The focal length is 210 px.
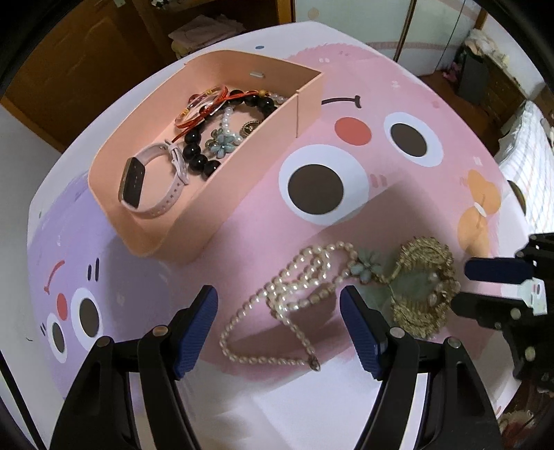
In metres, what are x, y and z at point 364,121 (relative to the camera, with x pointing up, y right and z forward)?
(0.105, 0.082, 0.165)

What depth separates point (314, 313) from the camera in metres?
0.129

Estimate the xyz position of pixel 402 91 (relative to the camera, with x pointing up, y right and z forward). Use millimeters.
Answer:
(168, 149, 175)

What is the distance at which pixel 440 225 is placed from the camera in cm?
13.5

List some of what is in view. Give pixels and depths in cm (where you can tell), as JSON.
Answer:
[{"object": "wooden cabinet", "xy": [86, 52]}, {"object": "gold leaf hair comb", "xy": [422, 256], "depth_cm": 12.7}, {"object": "watch", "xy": [152, 180], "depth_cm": 16.3}, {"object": "pink box", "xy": [221, 194], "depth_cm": 12.3}, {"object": "pearl necklace", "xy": [304, 258]}, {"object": "black bead bracelet", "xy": [197, 155]}]

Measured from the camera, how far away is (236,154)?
11.1cm

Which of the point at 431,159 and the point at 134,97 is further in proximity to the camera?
the point at 134,97

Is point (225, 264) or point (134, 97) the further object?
point (134, 97)

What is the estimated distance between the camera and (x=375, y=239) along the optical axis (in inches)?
5.43

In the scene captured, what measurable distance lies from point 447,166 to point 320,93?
138 mm

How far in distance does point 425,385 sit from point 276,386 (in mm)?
119

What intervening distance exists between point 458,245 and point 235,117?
22.6cm

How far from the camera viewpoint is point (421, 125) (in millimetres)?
162

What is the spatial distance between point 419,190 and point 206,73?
232 mm

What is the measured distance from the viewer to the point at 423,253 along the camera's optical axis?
12.7 cm

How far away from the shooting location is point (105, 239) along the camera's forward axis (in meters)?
0.156

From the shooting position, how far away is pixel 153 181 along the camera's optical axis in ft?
0.534

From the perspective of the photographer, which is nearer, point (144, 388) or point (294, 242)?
point (144, 388)
